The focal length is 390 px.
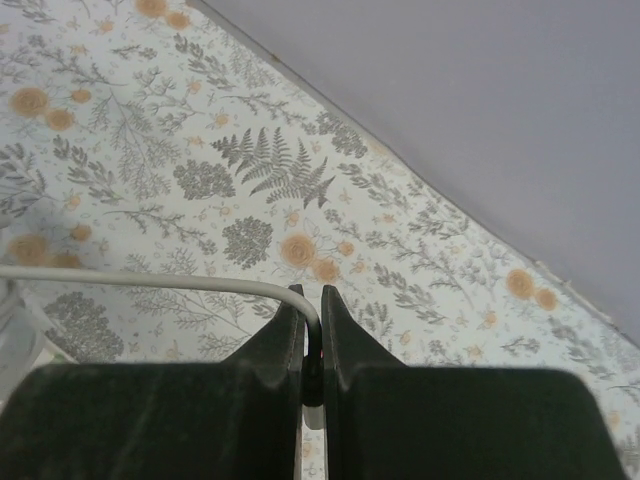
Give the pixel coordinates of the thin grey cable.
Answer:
[150,281]

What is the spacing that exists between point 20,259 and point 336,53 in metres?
0.425

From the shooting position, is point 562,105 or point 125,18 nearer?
point 562,105

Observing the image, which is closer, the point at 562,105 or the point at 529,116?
the point at 562,105

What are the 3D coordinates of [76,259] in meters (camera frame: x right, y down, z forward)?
(-0.261, 0.016, 0.416)

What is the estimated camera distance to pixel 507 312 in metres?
0.492

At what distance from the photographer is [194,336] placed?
1.369 feet

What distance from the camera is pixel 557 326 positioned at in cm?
50.0

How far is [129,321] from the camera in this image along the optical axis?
1.342ft

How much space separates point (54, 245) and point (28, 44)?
261 mm

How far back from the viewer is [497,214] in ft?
1.684

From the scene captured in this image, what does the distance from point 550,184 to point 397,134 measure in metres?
0.193

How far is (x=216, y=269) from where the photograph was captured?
44.1cm

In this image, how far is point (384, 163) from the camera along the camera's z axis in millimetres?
519

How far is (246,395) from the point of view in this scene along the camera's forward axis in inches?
1.40

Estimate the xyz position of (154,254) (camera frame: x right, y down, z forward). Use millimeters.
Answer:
(-183, 11, 433)

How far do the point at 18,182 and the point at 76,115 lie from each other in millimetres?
100

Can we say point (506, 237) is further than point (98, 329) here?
Yes
